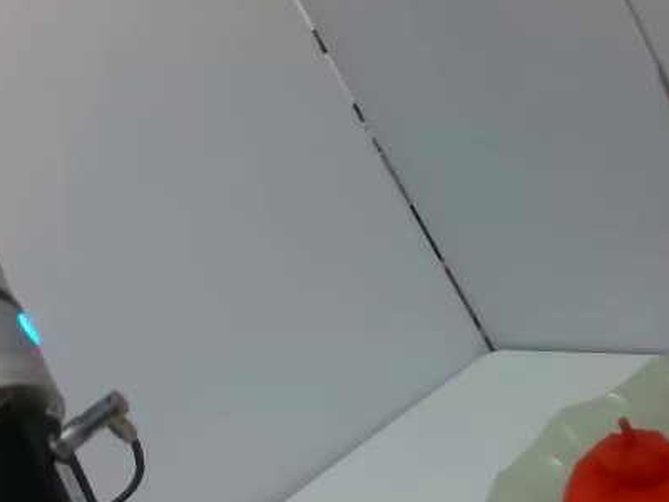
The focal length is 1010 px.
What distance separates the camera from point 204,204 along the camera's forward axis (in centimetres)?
93.5

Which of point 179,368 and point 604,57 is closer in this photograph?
point 604,57

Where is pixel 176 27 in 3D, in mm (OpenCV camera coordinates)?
(-141, -199, 931)

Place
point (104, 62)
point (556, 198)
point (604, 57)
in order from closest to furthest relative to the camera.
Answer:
1. point (604, 57)
2. point (556, 198)
3. point (104, 62)

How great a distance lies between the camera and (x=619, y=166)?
707 millimetres

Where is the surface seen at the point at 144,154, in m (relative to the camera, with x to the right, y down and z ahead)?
(-0.168, -0.085, 0.916)

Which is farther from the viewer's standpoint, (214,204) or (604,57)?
(214,204)

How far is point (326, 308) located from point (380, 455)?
153 millimetres

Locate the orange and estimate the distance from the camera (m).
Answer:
(644,499), 0.493 m

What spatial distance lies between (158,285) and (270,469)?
20.3 cm

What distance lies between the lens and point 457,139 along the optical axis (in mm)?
872

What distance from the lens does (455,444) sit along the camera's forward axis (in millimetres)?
843

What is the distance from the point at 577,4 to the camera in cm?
66.0

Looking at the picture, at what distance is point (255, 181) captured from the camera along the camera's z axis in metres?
0.953

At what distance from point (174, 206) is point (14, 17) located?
0.203 m

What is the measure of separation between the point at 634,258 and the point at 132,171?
0.440 metres

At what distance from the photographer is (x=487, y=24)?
2.469ft

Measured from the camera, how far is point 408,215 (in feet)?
3.317
